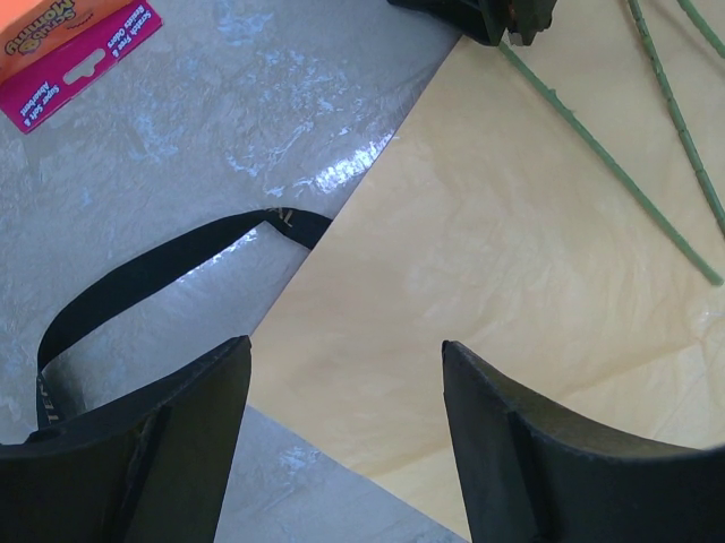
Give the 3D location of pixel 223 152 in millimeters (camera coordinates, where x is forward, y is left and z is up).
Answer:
(259, 86, 73)

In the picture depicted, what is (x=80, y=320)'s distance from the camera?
255mm

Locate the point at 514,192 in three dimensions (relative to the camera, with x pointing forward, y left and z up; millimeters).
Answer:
(280, -92, 52)

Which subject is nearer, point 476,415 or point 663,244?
point 476,415

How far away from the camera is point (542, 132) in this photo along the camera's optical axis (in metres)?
0.28

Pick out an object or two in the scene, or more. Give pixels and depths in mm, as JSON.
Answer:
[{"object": "black ribbon", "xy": [147, 267], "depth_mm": 258}]

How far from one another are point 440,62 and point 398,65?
0.03 meters

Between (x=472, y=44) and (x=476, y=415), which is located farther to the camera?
(x=472, y=44)

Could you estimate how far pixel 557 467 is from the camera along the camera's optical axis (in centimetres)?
6.3

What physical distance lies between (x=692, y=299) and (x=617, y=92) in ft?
0.50

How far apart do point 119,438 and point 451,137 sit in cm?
24.7

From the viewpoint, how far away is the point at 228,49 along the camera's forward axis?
0.832ft

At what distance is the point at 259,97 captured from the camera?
25.8cm

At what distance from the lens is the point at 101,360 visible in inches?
10.35

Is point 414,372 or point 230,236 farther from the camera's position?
point 414,372

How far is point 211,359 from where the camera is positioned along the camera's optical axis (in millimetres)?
119

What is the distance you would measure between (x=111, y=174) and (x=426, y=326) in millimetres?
209

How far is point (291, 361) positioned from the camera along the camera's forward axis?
0.27m
